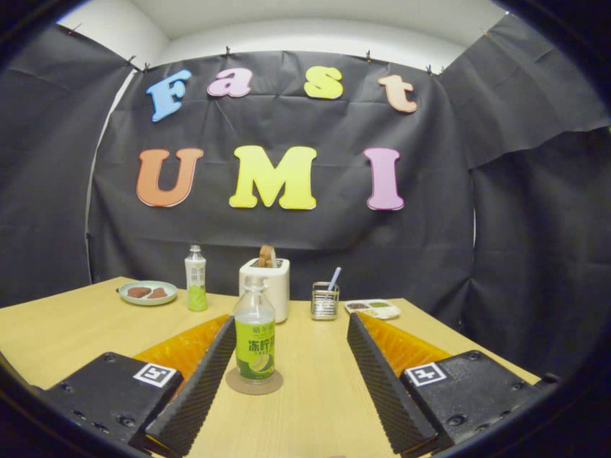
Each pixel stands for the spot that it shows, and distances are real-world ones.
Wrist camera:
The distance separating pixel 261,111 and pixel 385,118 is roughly 54.6 cm.
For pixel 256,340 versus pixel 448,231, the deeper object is pixel 448,231.
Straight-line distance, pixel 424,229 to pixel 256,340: 80.7 cm.
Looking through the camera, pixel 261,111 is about 86.6 cm away.
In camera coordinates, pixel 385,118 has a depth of 88.4 cm.
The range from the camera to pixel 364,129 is 88.2 cm.
